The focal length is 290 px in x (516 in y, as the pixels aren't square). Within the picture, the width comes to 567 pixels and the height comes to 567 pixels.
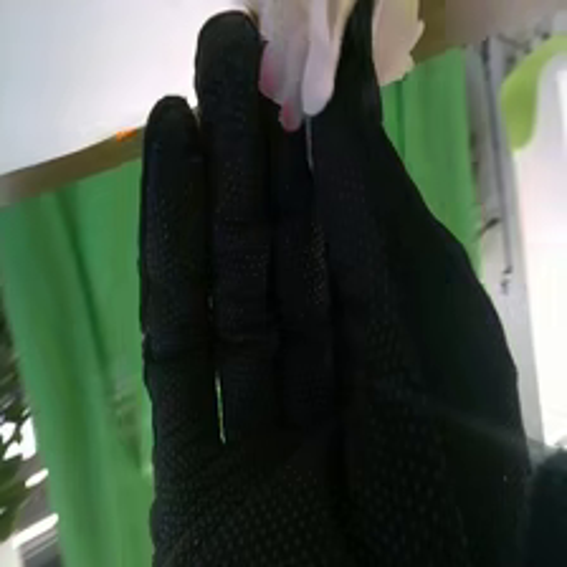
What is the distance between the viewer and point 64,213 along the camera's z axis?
1.100 m

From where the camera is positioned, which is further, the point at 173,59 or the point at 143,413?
the point at 143,413

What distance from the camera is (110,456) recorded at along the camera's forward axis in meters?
1.179

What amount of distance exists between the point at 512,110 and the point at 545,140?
34.5 cm

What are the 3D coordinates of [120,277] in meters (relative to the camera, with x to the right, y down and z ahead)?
(-0.691, -0.010, 1.183)

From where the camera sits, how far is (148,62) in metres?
0.257

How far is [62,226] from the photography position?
3.615 feet

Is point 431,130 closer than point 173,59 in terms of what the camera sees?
No

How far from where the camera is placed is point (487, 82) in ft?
8.699

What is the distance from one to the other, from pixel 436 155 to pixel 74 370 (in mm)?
1729

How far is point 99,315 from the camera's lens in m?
1.169

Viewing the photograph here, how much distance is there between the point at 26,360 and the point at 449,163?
191.5cm

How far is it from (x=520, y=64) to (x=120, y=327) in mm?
3314

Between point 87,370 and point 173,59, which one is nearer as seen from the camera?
point 173,59

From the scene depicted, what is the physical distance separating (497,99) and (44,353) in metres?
3.469

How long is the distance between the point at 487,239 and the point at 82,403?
3.343 metres

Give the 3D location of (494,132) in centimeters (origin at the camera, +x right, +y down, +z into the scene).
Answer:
(197.2, -79.0, 267.9)

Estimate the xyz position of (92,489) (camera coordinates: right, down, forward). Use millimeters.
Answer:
(-793, 480, 1160)

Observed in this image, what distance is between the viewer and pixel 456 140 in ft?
4.695

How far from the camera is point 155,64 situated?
264 millimetres

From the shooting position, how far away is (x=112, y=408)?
1184mm
